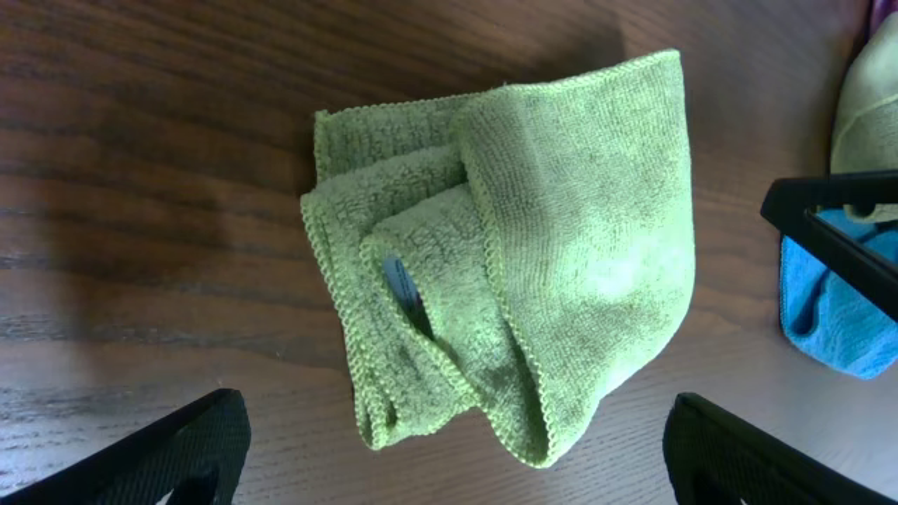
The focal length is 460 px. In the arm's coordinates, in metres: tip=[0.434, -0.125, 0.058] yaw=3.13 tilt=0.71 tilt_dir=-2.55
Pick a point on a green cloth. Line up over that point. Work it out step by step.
Green cloth: at (510, 187)
Spot straight below the gripper: (336, 345)
Error right in the picture ≈ 0.043 m
Error up in the picture ≈ 0.051 m
Picture right, in the arm's axes = (cos(yaw), sin(yaw)) = (cos(3.13), sin(3.13)) = (-1.000, 0.012)
Picture up, in the arm's axes = (-sin(yaw), cos(yaw)) = (-0.012, -1.000)
Move = error right · picture right + error up · picture up = 0.043 · (-1.000, 0.012) + 0.051 · (-0.012, -1.000) = (-0.044, -0.050) m
New position = tip + move = (0.434, -0.125) + (-0.044, -0.050) = (0.390, -0.175) m
Distance to move = √((-0.044)² + (-0.050)²) = 0.067 m
Lined up to begin with (within 0.02 m)? 0.067 ≥ 0.02, so no
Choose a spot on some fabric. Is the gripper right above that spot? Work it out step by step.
Fabric: at (865, 132)
Spot straight below the gripper: (336, 345)
Error right in the picture ≈ 0.425 m
Error up in the picture ≈ 0.113 m
Picture right, in the arm's axes = (cos(yaw), sin(yaw)) = (cos(3.13), sin(3.13)) = (-1.000, 0.012)
Picture up, in the arm's axes = (-sin(yaw), cos(yaw)) = (-0.012, -1.000)
Move = error right · picture right + error up · picture up = 0.425 · (-1.000, 0.012) + 0.113 · (-0.012, -1.000) = (-0.426, -0.108) m
New position = tip + move = (0.434, -0.125) + (-0.426, -0.108) = (0.008, -0.233) m
Distance to move = √((-0.426)² + (-0.108)²) = 0.439 m
Lined up (within 0.02 m)? 0.439 ≥ 0.02, so no
